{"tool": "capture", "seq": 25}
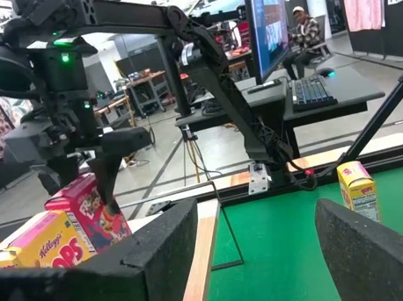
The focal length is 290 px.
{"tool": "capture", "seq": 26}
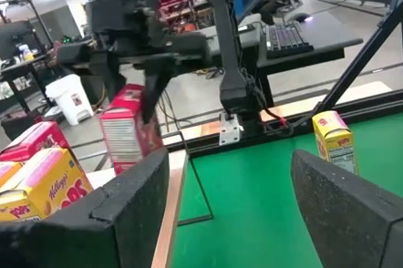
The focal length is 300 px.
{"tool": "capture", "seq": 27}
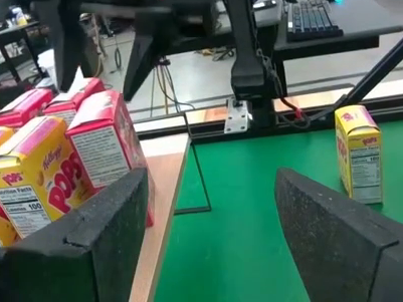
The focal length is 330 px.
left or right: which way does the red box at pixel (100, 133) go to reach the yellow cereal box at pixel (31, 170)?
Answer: Left
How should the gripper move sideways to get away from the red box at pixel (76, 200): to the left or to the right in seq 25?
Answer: Right
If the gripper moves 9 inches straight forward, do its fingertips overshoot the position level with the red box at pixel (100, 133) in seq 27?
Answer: Yes
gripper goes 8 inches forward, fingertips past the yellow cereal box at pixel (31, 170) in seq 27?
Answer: Yes
